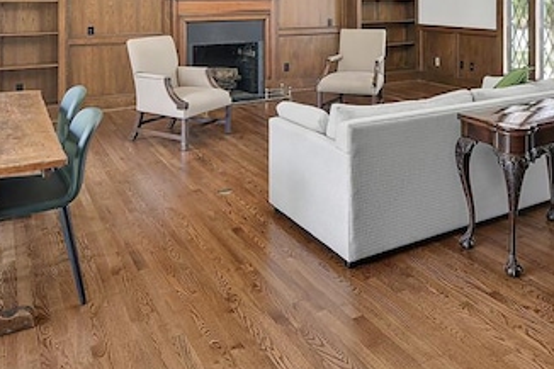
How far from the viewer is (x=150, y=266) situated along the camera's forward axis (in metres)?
3.30

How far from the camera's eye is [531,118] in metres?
3.06

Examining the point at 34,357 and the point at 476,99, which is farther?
the point at 476,99

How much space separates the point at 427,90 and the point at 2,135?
6.50 m

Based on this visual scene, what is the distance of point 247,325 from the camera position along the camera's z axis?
266cm

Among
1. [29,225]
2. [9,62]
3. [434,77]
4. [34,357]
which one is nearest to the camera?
[34,357]

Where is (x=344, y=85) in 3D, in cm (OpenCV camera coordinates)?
(72, -105, 694)

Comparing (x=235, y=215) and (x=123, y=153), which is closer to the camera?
(x=235, y=215)

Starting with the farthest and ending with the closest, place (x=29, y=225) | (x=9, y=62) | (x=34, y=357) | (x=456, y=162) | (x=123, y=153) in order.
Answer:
(x=9, y=62)
(x=123, y=153)
(x=29, y=225)
(x=456, y=162)
(x=34, y=357)

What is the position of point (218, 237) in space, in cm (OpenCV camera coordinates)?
(-31, 28, 366)

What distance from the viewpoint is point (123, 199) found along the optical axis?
4374mm

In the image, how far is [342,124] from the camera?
3.10 meters

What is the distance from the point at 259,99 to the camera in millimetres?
8036

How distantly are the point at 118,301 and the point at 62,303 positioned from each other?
229 millimetres

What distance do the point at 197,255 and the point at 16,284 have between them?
0.82 m

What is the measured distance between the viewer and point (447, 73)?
8821 mm

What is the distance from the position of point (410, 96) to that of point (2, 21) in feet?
15.3

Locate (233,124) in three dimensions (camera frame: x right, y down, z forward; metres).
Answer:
(-0.42, -0.60, 6.68)

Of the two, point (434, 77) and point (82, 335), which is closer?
point (82, 335)

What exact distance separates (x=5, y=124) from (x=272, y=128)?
1377mm

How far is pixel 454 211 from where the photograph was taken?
3.45m

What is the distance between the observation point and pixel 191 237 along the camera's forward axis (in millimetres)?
3680

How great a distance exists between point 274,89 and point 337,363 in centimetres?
625
